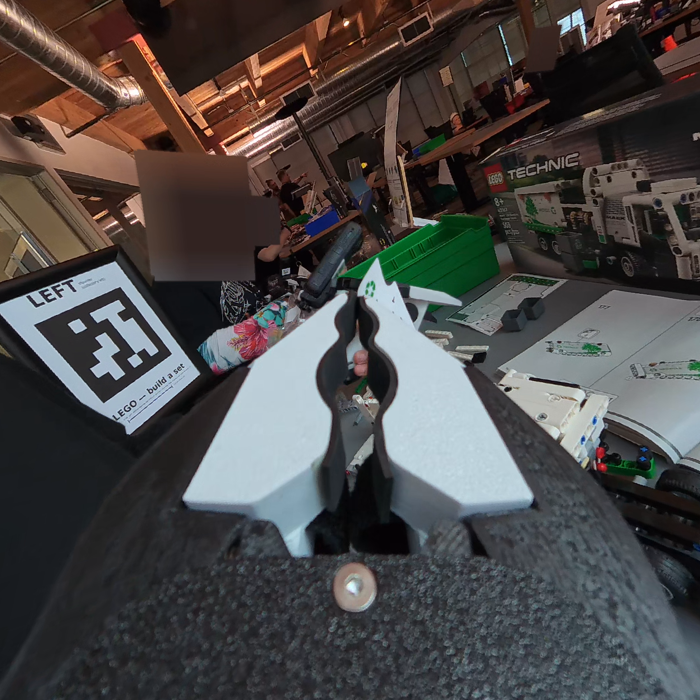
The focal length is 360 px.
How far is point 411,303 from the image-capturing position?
431 millimetres

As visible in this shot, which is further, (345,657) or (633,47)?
(633,47)

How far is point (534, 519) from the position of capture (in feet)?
0.202

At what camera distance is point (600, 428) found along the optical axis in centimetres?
22.4

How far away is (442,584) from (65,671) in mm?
47

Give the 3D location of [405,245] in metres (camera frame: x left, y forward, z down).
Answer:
(-0.125, 0.788, -0.232)

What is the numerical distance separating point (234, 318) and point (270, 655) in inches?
37.91

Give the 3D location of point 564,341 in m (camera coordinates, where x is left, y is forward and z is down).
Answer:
(-0.242, 0.398, -0.010)

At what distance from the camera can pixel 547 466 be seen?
7.0 cm

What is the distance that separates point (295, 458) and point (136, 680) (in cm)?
3.6

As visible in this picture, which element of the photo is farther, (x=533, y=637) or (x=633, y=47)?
(x=633, y=47)

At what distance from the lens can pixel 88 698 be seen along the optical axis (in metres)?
0.043

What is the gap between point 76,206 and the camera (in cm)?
346.7

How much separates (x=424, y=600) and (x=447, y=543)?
0.43 inches

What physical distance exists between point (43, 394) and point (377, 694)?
15.39 inches

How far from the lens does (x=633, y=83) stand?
1.159 metres

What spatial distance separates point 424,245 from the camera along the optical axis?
2.596 ft

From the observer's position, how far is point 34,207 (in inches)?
121.75

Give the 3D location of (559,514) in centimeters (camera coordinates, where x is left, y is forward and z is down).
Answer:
(-3.6, 6.2, 2.8)

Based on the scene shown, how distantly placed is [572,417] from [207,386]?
758mm
